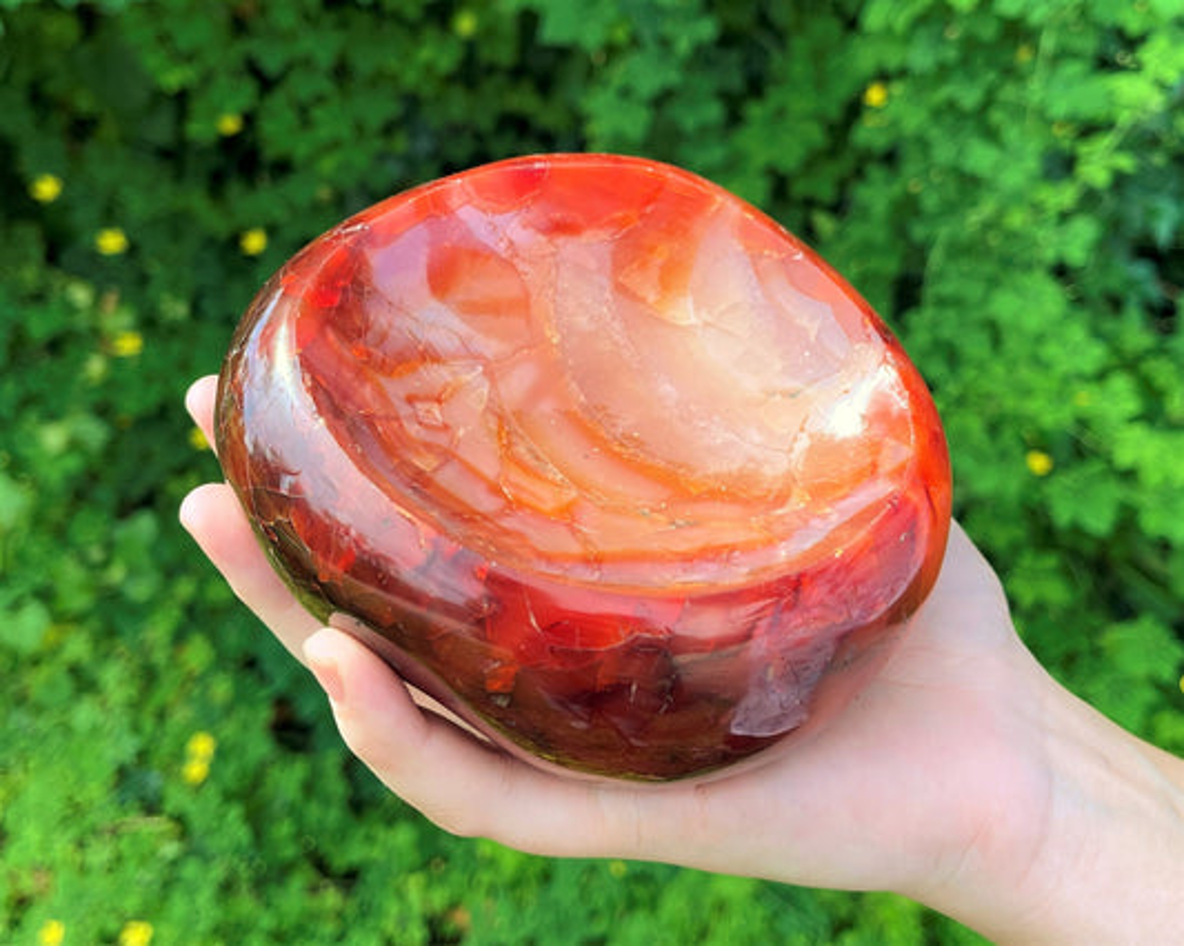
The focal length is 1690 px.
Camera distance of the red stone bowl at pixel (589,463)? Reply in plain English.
The depth is 0.33 m.
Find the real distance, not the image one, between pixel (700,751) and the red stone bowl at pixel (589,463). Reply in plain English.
About 0.06 m.
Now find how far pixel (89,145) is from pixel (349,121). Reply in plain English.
Looks like 0.07 m.
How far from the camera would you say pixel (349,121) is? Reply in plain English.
Its depth is about 0.49 m.
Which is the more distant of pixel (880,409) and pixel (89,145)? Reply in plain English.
That would be pixel (89,145).
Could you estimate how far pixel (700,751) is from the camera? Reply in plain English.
Approximately 0.30 m.
